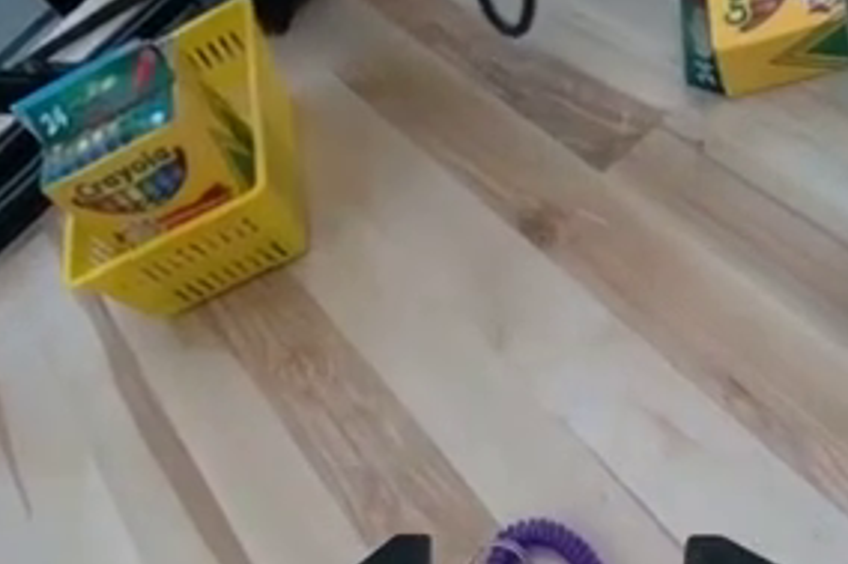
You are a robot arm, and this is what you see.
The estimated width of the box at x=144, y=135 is 9.8 cm.
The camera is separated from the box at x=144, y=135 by 43.4 cm.
